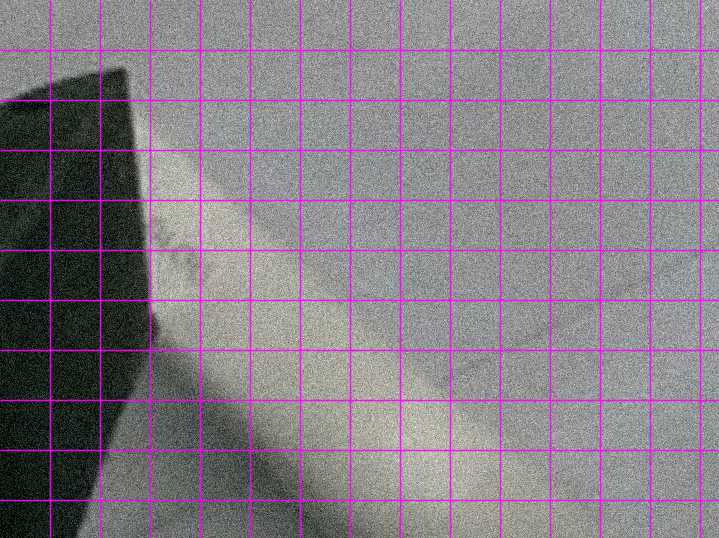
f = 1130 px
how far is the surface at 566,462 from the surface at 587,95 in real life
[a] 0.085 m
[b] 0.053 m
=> [b]
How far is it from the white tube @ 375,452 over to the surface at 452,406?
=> 0.011 m
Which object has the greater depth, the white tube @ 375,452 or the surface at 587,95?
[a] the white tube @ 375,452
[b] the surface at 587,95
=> [b]
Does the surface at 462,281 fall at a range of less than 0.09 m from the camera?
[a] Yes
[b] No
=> [b]
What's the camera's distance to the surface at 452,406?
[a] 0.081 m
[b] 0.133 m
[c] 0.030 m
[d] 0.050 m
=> [b]
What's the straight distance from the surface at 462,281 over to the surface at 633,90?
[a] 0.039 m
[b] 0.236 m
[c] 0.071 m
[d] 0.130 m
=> [a]
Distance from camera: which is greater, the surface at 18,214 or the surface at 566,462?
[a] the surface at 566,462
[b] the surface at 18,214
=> [a]
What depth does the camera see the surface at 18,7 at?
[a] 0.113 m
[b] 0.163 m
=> [b]
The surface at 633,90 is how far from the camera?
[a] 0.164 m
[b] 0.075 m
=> [a]
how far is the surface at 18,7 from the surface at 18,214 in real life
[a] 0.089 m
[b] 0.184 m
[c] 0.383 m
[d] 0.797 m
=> [a]
